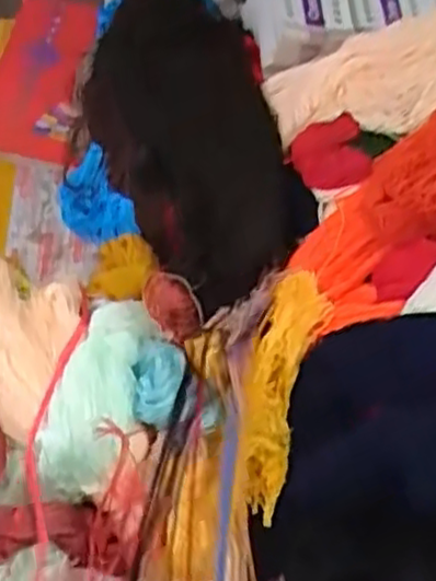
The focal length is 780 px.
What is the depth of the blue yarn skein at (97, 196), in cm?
99.2
